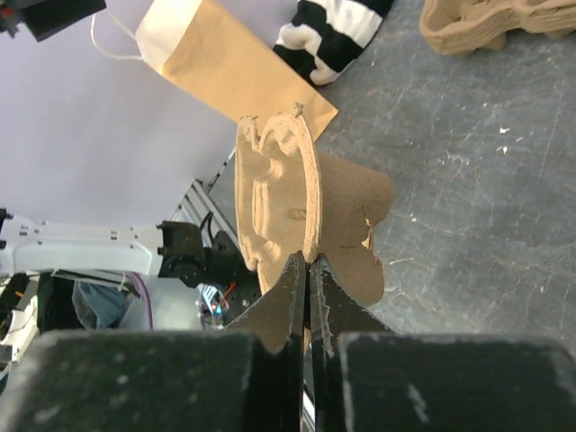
Measured from the camera, the spot at (421, 68) is 54.4 centimeters away.
The z-distance from the camera to the spot at (176, 223) is 61.6 centimeters.
Relative to the camera, the spot at (342, 89) sits at a depth of 65.4 centimeters.
When the spot at (420, 244) and the spot at (279, 366) are compared by distance to the camera, the closer is the spot at (279, 366).
In camera coordinates, the spot at (507, 57) has a depth of 45.3 centimeters.
